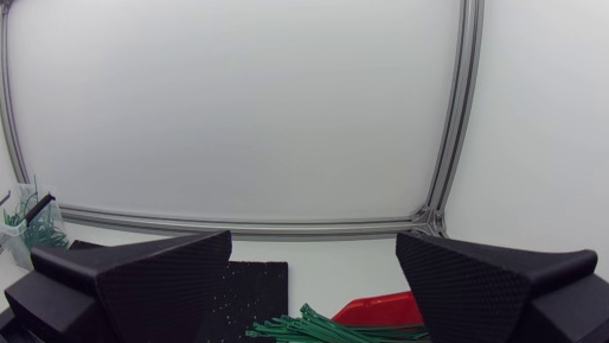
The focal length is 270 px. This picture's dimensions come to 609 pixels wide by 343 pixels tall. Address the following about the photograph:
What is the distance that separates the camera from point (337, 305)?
46.9cm

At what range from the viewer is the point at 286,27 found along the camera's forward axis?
0.468 metres

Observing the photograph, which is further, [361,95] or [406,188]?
[406,188]

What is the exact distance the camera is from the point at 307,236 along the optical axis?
25.18 inches

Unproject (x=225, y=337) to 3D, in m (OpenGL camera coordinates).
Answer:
(-0.137, -0.281, -0.381)

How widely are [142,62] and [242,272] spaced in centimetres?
49.7

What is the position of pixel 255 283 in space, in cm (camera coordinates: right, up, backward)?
(-10.0, -22.2, -50.0)

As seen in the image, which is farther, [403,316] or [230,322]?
[230,322]

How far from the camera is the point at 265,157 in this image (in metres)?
0.593

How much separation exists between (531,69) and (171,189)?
803mm

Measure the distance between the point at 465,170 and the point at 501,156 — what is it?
0.417ft

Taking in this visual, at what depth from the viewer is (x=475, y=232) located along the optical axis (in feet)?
1.568

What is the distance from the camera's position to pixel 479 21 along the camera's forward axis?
406 mm

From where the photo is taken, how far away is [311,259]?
0.584m

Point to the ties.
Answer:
(339, 336)

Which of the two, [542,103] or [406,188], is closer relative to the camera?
[542,103]

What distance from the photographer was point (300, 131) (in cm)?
56.8

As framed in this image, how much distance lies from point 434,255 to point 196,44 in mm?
550
